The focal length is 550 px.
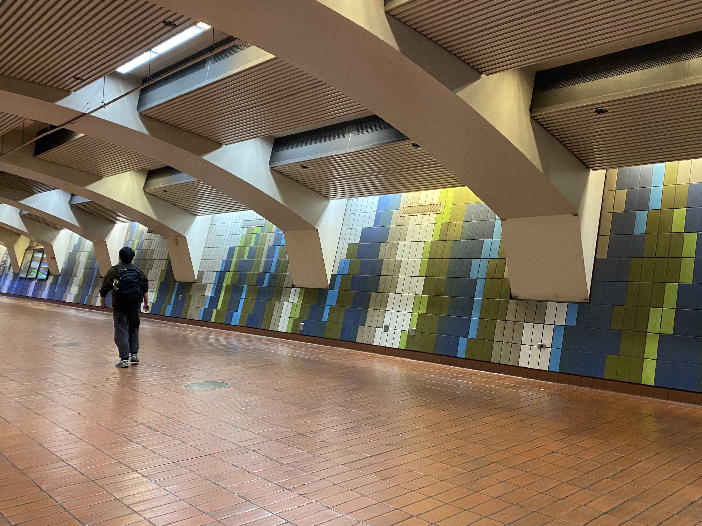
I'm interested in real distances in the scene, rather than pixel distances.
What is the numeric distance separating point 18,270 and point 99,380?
24.9 meters

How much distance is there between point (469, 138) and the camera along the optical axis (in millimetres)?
6468

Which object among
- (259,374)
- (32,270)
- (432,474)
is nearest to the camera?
(432,474)

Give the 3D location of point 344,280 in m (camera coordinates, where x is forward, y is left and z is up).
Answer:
(11.58, 0.13, -0.37)

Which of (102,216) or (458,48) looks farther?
(102,216)

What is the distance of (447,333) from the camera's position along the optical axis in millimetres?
9394

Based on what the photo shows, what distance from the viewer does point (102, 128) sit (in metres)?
9.13

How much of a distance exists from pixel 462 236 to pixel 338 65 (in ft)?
16.3

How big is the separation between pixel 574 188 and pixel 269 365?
16.4ft

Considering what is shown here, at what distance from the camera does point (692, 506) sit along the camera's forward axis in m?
3.17

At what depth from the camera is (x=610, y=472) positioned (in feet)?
12.4

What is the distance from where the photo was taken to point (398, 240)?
10.9 meters

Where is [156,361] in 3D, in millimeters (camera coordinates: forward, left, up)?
(7915, 2758, -1397)

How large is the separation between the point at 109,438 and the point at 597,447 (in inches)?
149

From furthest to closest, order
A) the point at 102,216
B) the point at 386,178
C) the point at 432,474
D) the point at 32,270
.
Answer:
the point at 32,270 → the point at 102,216 → the point at 386,178 → the point at 432,474

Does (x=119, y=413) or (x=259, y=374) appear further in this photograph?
(x=259, y=374)

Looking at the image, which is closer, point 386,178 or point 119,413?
point 119,413

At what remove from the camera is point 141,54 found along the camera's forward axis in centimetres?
707

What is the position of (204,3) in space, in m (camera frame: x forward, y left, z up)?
(4.93, 1.30, 2.30)

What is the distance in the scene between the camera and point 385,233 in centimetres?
1120

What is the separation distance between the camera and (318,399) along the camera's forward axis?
5828mm

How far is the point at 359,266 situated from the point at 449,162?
4647 mm

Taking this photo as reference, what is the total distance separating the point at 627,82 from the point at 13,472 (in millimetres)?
6474
